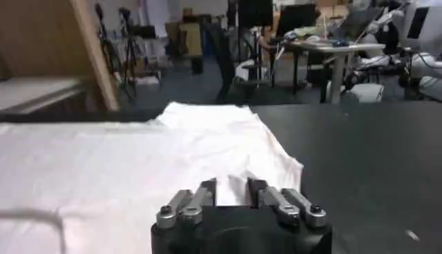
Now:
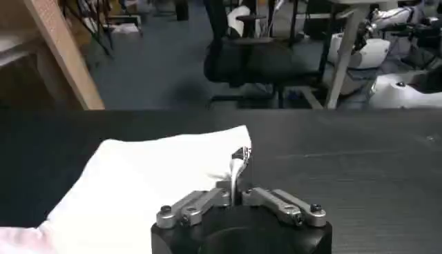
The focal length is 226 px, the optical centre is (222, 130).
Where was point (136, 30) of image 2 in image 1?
[157, 81]
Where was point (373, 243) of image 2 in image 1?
[293, 150]
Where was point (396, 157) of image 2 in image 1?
[322, 123]
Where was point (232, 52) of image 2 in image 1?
[238, 93]
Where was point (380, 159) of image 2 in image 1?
[312, 124]
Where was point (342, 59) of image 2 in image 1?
[334, 98]
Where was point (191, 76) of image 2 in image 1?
hidden
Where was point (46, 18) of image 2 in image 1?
[99, 66]
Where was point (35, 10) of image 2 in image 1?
[94, 61]
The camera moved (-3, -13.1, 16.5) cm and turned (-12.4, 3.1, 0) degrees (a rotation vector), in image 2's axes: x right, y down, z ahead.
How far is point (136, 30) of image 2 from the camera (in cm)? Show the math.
In image 1: (157, 81)
Lens distortion: small
Corrected for the turn = (157, 81) rotated by (12.4, -3.1, 0) degrees = (138, 25)
Shift in y = 25 - 30 = -5 px, too small to triangulate
Depth by eye ≈ 390.0 cm
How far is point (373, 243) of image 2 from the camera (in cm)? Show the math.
In image 1: (293, 150)
Lens distortion: small
Corrected for the turn = (293, 150) rotated by (12.4, -3.1, 0) degrees = (280, 101)
Shift in y = 101 - 243 = -142 px
Pixels from centre = 101 - 130 = -29 px
Depth = (focal length × move down - pixels from centre × move ahead) / shift = (226 × (-13.1) - (-29) × 16.5) / (-142) = (-2960.6 - (-478.5)) / (-142) = -2482.1 / (-142) = 17.5 cm
